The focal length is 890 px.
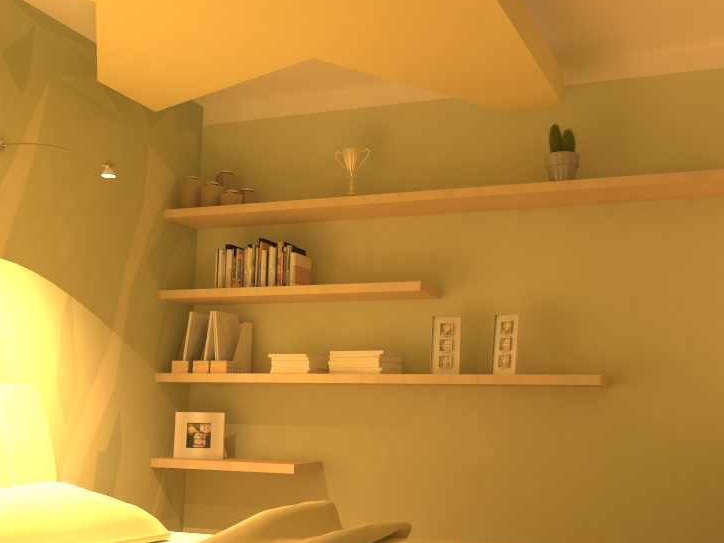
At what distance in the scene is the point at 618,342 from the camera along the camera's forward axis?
377 centimetres

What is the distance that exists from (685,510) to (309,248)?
2.08m

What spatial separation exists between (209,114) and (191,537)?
96.9 inches

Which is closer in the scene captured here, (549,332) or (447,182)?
(549,332)

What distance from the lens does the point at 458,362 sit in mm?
3852

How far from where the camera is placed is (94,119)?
3.92 m

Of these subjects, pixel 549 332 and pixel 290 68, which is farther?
pixel 290 68

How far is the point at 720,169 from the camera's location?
3432 millimetres

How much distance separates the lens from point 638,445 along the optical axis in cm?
368

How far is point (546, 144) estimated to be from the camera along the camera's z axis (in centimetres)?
402

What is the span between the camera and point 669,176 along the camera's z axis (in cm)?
350

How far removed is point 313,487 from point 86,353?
122 cm

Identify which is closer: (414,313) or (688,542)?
(688,542)

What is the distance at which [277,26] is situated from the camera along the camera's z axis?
3.14m

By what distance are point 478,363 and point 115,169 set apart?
186cm

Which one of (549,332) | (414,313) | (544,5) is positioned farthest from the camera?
(414,313)

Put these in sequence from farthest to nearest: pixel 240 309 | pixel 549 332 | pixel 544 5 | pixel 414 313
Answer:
pixel 240 309 > pixel 414 313 > pixel 549 332 > pixel 544 5

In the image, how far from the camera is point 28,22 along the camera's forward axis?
11.7 feet

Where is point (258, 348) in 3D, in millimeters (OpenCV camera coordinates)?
(-514, 383, 4419)

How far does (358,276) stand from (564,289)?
3.24 ft

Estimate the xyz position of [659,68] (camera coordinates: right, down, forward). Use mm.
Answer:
(1308, -892, 3877)

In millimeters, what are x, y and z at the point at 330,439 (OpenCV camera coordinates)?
(-149, 796, 4200)

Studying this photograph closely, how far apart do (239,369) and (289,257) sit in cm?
64
